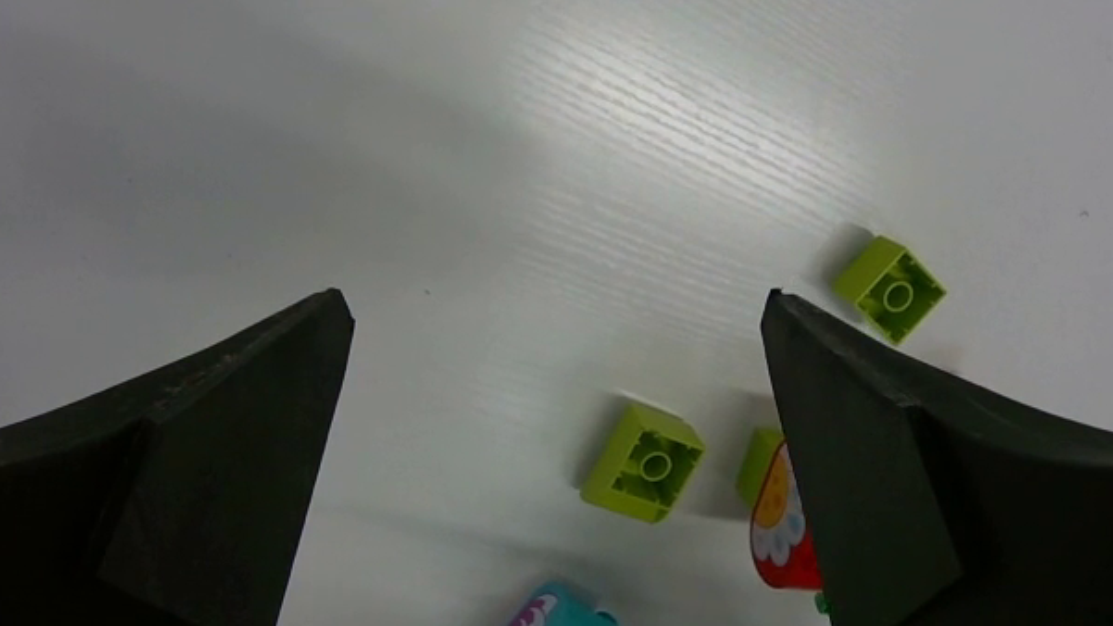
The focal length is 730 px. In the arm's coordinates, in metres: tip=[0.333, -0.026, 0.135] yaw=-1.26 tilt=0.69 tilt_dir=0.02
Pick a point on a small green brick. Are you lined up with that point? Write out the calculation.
Small green brick: at (650, 454)
Spot straight below the gripper: (488, 196)
Error right in the image ≈ 0.060 m
Error up in the image ≈ -0.105 m
Image right, in the arm's axes = (cos(yaw), sin(yaw)) = (cos(-1.26), sin(-1.26)) = (0.306, -0.952)
Image up, in the arm's axes = (-sin(yaw), cos(yaw)) = (0.952, 0.306)
Move = error right × image right + error up × image up = 0.060 × (0.306, -0.952) + (-0.105) × (0.952, 0.306) = (-0.082, -0.089) m
New position = tip + move = (0.333, -0.026) + (-0.082, -0.089) = (0.251, -0.115) m
Distance to move = √((-0.082)² + (-0.089)²) = 0.121 m
Lined up (within 0.02 m)? 0.121 ≥ 0.02, so no
